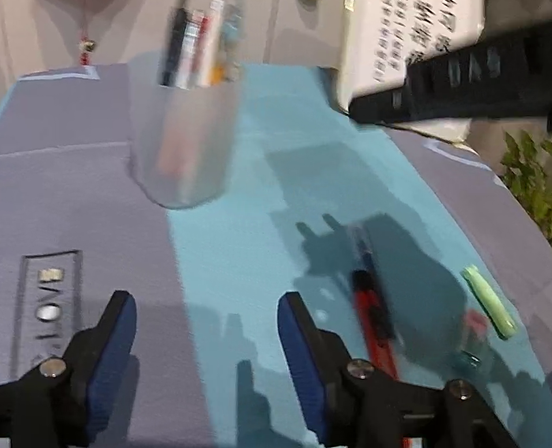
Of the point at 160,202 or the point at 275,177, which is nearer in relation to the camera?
the point at 160,202

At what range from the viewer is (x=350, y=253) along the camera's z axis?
0.824ft

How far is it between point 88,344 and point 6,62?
69.4cm

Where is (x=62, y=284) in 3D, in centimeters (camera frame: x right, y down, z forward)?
(-12.5, 3.8, 18.0)

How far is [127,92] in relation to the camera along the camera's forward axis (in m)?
0.344

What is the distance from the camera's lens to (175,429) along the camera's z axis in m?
0.144

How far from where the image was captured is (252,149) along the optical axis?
1.024ft

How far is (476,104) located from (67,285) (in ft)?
0.712

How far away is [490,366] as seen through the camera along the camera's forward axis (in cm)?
20.5

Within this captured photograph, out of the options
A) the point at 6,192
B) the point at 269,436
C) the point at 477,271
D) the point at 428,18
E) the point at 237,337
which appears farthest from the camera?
the point at 428,18

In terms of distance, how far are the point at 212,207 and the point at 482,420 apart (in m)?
0.221

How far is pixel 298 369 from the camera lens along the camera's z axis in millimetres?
93

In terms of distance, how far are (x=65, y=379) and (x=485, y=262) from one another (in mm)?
319

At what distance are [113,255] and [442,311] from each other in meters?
0.228

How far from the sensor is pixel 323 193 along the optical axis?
29.1cm

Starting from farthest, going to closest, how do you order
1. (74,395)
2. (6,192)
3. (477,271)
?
(477,271)
(6,192)
(74,395)

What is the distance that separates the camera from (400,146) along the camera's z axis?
377 millimetres

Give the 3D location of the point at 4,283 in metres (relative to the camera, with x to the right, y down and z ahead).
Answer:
(-0.162, 0.039, 0.167)

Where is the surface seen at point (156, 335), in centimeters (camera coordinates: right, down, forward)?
(-6.3, 6.1, 17.6)

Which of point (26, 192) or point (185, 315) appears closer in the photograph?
point (185, 315)

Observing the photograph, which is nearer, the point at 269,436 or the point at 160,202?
the point at 269,436

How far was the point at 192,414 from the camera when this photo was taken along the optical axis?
0.499 ft

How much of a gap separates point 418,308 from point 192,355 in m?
0.154
